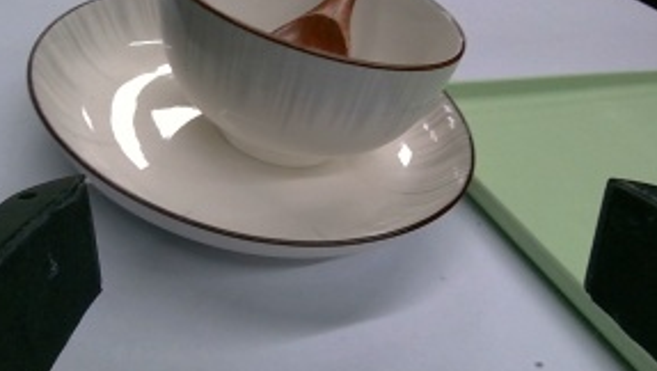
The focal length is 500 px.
Question: How far does the surface at (582, 154) lie from the point of view of this shot (cm)?
Answer: 30.6 cm.

Question: If I'm looking through this camera, how far away is the surface at (179, 69) (cm)?
Answer: 18.5 cm.

Question: I need to know: is the surface at (287, 161) nearer the camera than the surface at (321, 314) is? True or false?
Answer: False.

